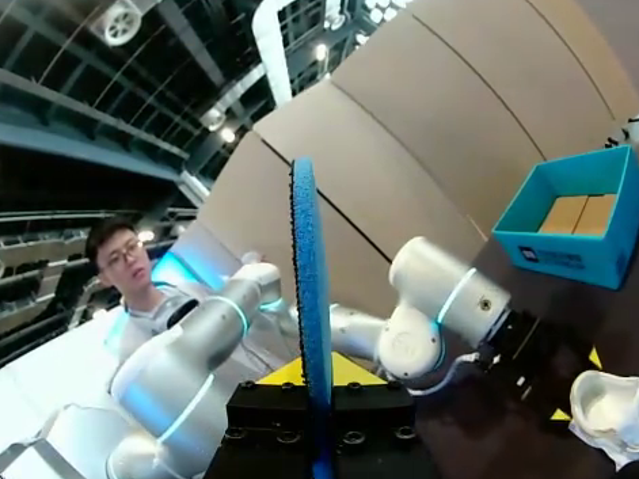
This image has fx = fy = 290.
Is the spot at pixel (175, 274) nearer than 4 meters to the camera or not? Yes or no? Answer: yes
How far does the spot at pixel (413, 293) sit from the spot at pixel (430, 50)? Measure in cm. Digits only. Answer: 188.4
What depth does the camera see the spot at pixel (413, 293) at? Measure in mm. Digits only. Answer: 394
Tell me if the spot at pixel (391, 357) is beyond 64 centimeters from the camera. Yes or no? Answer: no
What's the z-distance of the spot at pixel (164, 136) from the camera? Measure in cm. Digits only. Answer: 592.4
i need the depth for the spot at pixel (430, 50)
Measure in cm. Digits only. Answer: 153.2
